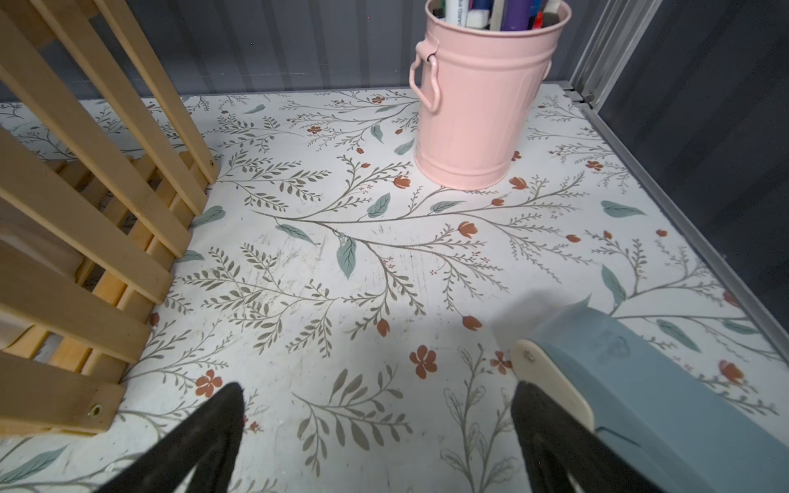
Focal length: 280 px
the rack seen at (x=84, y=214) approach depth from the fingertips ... 2.8 inches
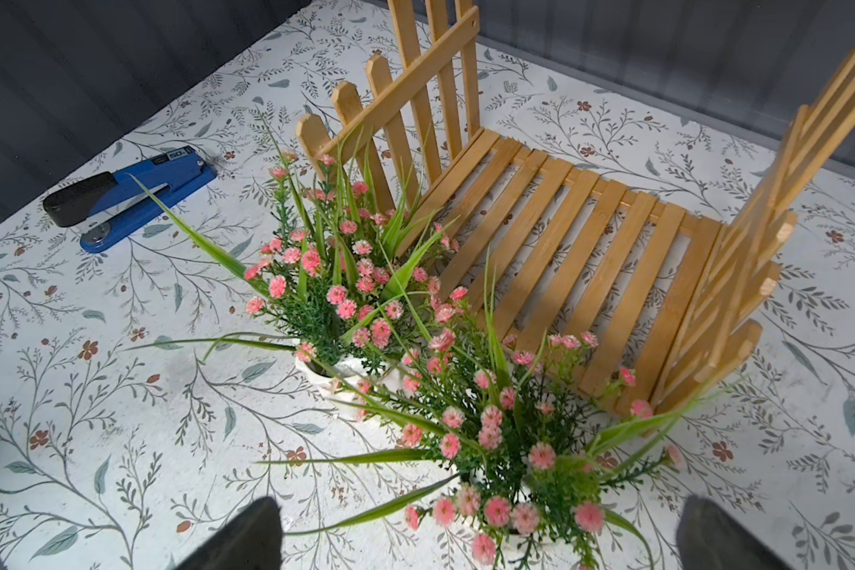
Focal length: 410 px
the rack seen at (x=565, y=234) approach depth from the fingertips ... 13.0 inches
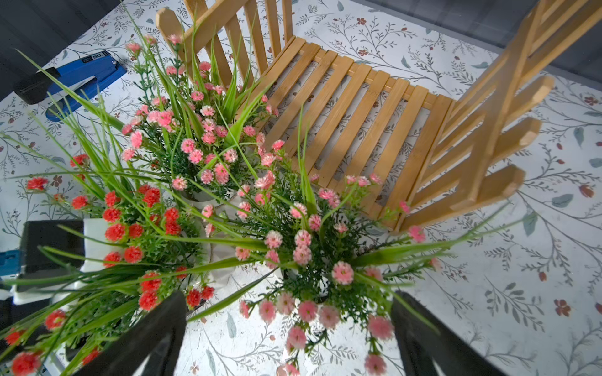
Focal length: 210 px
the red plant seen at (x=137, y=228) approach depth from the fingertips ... 2.4 inches
